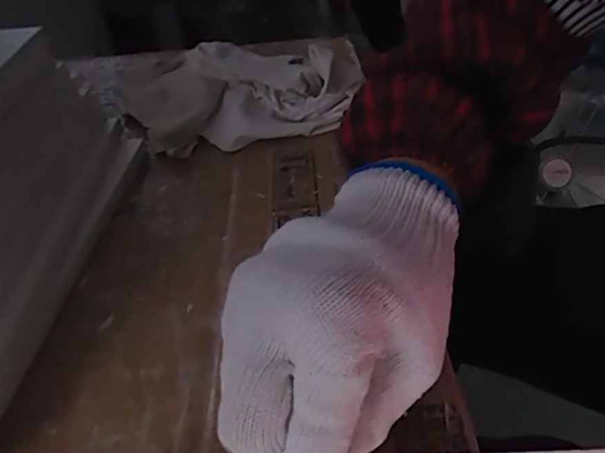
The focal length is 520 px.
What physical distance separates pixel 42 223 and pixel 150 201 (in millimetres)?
75

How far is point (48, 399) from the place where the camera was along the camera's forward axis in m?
0.261

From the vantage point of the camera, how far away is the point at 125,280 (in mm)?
327

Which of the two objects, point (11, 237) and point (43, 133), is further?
point (43, 133)

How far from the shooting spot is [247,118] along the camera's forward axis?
44.5 cm

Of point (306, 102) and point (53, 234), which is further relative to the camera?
point (306, 102)

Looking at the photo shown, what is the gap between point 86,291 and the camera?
12.64 inches

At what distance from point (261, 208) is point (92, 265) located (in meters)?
0.115

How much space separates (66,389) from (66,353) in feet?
0.082

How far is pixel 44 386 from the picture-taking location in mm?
268

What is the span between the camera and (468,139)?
0.238 m

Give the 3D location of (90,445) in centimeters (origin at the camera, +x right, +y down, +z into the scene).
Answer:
(-9.6, 9.9, 24.1)

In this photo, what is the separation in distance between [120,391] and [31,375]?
54 mm

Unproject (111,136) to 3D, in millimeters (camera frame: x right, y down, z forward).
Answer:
(-153, -72, 428)

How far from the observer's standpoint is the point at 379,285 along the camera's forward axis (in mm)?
179

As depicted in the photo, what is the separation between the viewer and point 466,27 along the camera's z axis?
248 millimetres

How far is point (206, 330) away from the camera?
0.943 ft

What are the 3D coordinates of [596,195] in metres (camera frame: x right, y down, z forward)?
(0.651, -0.069, 1.125)

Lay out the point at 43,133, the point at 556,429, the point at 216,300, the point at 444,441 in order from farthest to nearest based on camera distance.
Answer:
the point at 556,429 → the point at 43,133 → the point at 216,300 → the point at 444,441

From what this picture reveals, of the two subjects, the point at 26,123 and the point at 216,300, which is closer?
the point at 216,300

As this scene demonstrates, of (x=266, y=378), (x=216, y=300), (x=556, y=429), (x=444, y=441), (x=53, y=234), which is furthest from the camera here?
(x=556, y=429)

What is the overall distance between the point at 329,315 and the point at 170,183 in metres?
0.271

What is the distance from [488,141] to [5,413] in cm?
26.2
